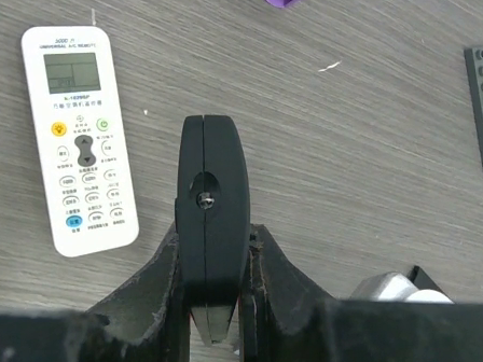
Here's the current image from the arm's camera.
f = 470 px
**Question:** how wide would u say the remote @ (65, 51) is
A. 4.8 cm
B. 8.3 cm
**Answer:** A

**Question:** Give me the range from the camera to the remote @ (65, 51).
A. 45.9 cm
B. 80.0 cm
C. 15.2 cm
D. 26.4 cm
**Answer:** D

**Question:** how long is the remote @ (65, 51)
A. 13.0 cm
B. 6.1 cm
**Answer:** A

